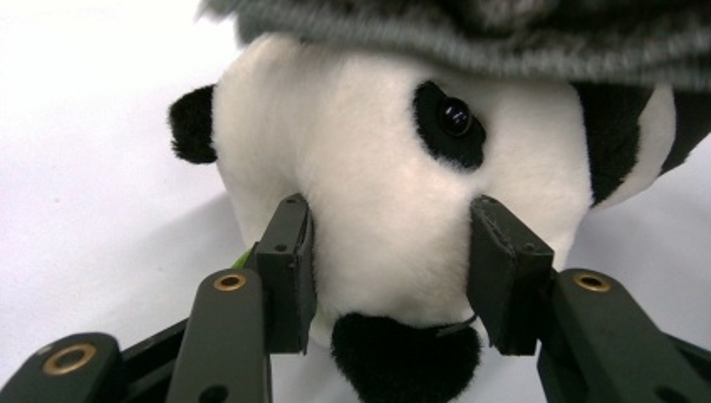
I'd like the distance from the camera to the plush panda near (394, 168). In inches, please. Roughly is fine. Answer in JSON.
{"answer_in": 4}
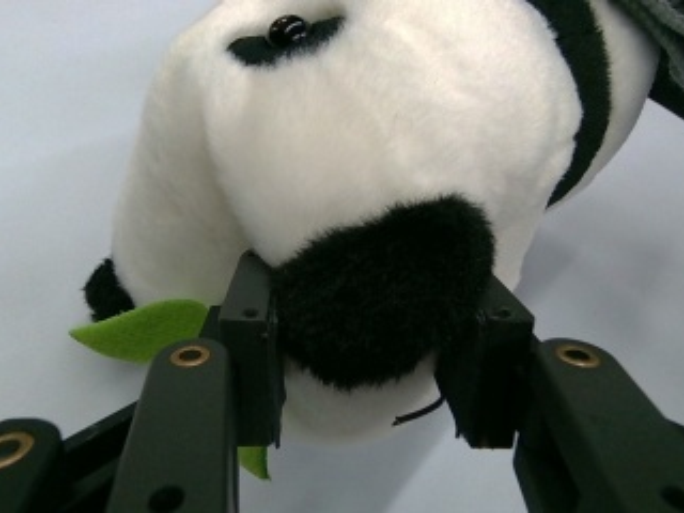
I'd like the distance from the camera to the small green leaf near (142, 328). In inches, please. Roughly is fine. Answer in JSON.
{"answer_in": 5}
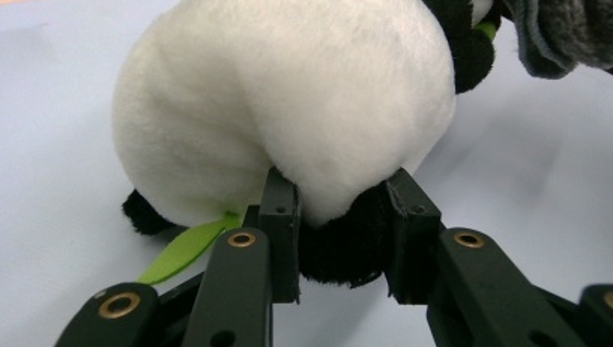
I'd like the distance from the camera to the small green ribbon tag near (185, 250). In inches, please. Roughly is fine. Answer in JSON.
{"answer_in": 5}
